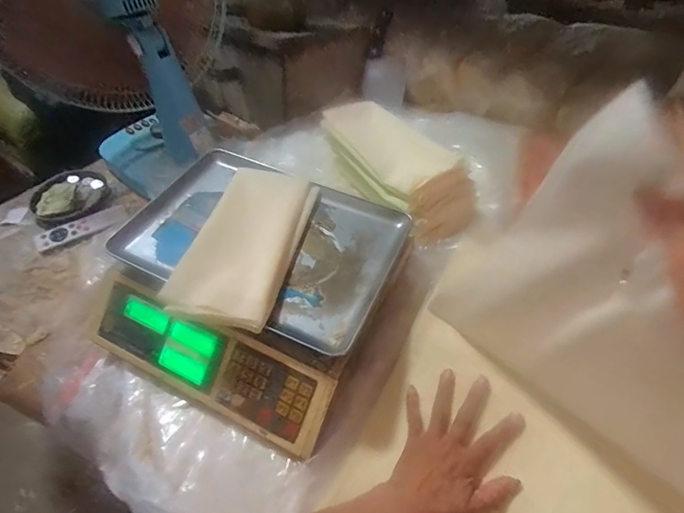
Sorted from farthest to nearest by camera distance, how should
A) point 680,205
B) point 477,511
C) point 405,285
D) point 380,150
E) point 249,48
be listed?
point 249,48
point 380,150
point 405,285
point 477,511
point 680,205

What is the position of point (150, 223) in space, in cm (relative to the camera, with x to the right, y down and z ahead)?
(-25.1, -4.3, 53.9)

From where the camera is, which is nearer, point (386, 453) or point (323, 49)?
point (386, 453)

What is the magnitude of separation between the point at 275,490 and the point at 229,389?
11.9cm

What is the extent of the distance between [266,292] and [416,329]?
7.69 inches

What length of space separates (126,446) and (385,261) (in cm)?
37.5

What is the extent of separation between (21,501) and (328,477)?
0.819 meters

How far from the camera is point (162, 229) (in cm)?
54.3

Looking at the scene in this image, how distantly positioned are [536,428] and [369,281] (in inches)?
9.40

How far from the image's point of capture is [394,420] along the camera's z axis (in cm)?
48.2

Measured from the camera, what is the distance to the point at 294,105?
34.41 inches

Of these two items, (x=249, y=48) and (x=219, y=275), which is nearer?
(x=219, y=275)

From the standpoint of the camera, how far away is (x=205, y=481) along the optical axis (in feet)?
1.460

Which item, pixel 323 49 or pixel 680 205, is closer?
pixel 680 205

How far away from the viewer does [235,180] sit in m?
0.573

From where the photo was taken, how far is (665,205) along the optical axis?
0.782ft

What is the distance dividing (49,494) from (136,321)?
26.50 inches

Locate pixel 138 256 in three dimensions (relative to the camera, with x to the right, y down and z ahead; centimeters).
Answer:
(-24.9, 0.0, 50.2)

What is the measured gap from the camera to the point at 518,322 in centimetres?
38.0

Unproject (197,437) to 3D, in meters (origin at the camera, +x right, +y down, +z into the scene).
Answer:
(-0.164, 0.205, 0.466)

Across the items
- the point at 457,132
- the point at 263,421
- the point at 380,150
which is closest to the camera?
the point at 263,421

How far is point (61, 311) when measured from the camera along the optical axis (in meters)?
0.583

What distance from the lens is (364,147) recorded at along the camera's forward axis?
2.232ft
